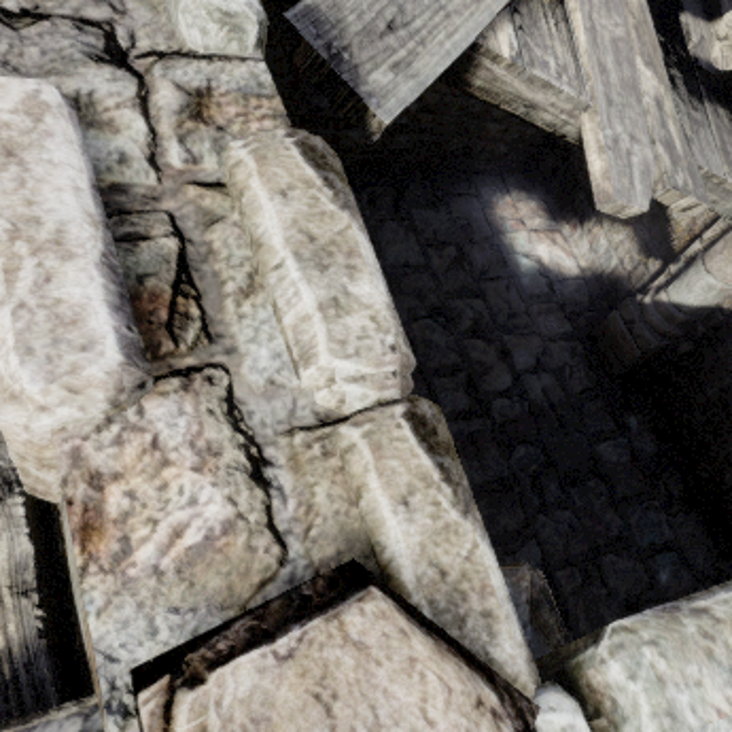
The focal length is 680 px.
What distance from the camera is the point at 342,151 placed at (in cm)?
1224

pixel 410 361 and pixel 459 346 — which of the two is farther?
pixel 459 346

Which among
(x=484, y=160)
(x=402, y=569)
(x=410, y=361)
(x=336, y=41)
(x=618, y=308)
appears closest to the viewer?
(x=402, y=569)

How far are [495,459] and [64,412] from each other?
364 inches

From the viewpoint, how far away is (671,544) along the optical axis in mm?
9968

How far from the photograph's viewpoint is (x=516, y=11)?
13.3 feet

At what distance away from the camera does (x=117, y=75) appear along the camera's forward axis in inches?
63.9

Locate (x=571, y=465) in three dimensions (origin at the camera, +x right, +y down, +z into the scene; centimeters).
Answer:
(327, 160, 1027)

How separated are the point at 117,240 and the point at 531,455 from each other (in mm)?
9449

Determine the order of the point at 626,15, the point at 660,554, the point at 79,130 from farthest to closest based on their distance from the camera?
the point at 660,554, the point at 626,15, the point at 79,130

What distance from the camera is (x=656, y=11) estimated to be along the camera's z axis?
548 centimetres

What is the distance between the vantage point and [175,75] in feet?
5.49

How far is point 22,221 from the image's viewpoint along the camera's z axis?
4.07 feet

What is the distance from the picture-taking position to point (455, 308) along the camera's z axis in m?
11.4

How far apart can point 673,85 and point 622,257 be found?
7.47 m

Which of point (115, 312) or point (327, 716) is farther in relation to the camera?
point (115, 312)

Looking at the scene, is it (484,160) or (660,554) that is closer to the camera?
(660,554)

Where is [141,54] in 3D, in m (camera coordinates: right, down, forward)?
(-0.49, -0.69, 1.68)

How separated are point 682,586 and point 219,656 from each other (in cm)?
1043

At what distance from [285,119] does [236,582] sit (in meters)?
1.11

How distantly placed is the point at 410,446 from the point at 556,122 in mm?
3714

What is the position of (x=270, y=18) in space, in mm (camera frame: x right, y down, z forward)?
(-1205, -4631, 9902)

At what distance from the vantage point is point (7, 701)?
1.40 meters
